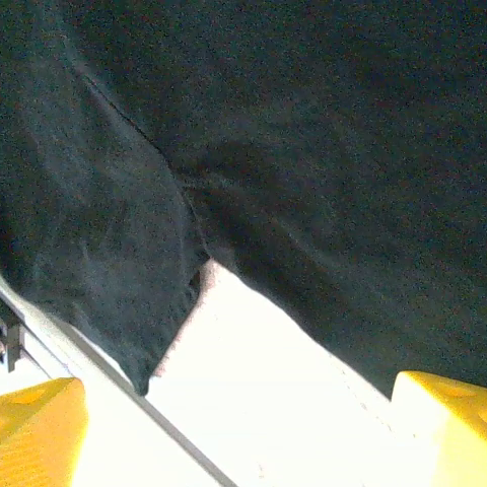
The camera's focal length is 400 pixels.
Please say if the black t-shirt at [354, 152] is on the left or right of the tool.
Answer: Right
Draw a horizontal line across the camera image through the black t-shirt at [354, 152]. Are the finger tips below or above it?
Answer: Below
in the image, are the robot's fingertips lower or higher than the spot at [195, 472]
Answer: Higher
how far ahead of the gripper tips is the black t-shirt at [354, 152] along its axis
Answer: 43 millimeters
